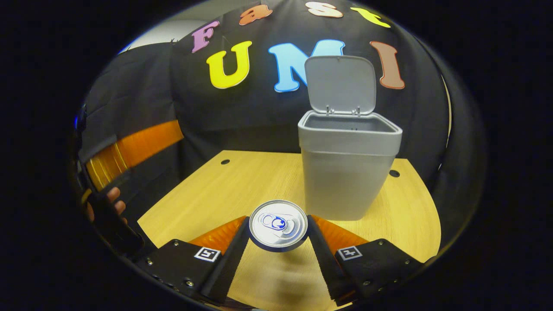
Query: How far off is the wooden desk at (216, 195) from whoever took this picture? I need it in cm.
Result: 47.8 centimetres
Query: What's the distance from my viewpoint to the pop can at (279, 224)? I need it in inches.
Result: 4.8 inches
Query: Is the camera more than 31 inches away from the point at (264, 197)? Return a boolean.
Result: false
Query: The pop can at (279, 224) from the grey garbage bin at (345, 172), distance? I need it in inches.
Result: 7.1 inches
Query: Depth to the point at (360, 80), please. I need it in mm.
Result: 253 millimetres
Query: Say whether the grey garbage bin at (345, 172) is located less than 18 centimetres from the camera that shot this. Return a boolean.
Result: false
